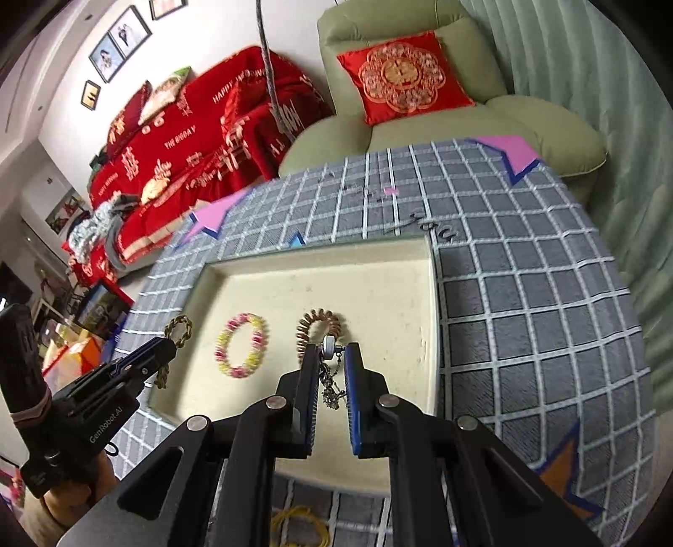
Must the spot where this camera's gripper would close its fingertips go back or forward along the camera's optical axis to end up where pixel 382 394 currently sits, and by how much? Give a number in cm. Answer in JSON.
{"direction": "back", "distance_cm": 4.8}

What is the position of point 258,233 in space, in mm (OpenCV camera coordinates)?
(-108, -84, 381)

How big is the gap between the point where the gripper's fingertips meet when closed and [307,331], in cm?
10.2

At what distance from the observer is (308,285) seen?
0.278 metres

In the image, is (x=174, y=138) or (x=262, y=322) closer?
(x=262, y=322)

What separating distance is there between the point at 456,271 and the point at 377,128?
741 mm

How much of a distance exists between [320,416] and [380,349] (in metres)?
0.075

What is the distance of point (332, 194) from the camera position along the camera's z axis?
371 mm

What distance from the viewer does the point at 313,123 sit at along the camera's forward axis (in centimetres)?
109.3

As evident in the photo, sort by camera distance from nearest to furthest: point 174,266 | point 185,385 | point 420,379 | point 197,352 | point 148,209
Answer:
point 420,379
point 185,385
point 197,352
point 174,266
point 148,209

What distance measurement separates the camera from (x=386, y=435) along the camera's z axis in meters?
0.064

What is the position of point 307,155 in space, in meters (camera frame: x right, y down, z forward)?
(-0.059, -0.358, 0.633)

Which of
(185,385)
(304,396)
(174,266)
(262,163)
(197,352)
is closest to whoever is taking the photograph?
(304,396)

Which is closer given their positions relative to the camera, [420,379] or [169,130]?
[420,379]

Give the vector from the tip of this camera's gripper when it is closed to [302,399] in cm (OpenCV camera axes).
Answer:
(-0.9, -0.2, -5.4)

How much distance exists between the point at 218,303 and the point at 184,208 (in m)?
0.975

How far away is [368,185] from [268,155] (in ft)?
1.994

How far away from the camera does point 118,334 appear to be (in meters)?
0.567

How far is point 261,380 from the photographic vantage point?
0.753 feet

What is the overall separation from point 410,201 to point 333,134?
517 mm

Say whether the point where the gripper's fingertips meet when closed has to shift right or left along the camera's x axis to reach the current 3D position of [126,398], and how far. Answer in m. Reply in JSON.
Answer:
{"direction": "left", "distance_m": 0.129}

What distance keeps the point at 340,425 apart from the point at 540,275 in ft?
0.746

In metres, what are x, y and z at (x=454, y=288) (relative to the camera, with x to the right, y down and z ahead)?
(0.114, 0.001, 0.216)

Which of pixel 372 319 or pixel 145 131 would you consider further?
pixel 145 131

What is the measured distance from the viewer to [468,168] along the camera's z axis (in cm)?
30.5

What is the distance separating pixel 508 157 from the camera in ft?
0.956

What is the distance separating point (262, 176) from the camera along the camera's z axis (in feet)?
2.878
